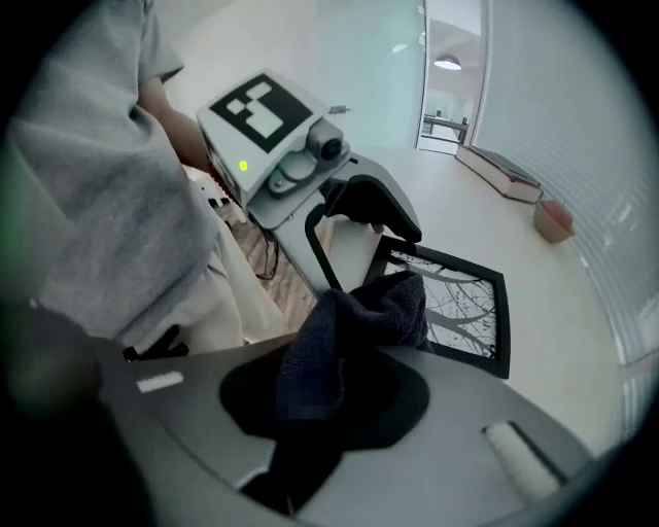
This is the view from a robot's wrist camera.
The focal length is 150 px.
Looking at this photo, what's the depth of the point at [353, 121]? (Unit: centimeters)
The camera is 131.5 cm from the point at [353, 121].
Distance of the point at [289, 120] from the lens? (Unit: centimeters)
About 8.5 cm.
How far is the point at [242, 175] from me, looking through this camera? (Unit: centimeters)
I'd say 7.8 cm.
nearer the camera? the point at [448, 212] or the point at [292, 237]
It looks like the point at [292, 237] is nearer.
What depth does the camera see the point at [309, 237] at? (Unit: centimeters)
It's 12.3 cm away.
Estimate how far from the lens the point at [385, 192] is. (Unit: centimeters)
Roughly 13.9 cm.
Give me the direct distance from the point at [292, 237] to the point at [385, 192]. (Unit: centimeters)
Somewhere around 9.7 cm.
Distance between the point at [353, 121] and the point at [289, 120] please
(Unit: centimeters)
approx 184.4 cm
